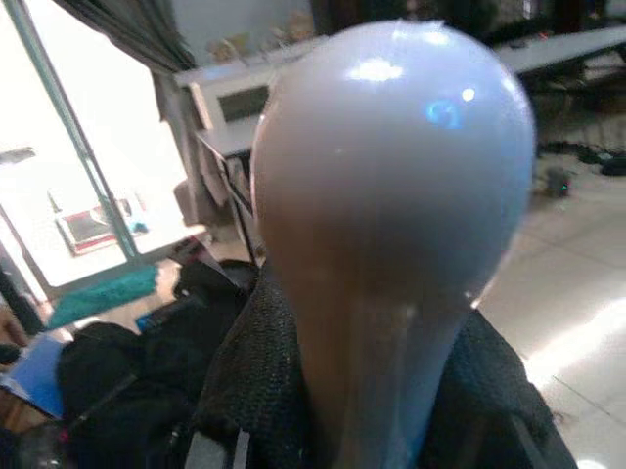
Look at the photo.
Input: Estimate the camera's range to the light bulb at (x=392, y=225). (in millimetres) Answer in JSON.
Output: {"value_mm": 56}
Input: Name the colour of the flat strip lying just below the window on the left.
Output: Teal green
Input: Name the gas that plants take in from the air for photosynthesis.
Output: Carbon dioxide
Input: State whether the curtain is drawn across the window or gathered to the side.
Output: The curtain is gathered to the side of the window.
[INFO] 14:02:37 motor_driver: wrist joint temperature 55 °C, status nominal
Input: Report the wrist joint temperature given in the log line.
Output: The wrist joint temperature is 55 °C.
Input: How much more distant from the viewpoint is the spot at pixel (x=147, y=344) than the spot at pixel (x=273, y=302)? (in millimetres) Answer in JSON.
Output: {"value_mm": 833}
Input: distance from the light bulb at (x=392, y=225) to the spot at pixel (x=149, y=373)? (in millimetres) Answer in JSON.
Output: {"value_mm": 876}
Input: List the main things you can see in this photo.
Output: I can see a light bulb up close, a bright window with a curtain, tables, some dark fabric and a tiled floor.
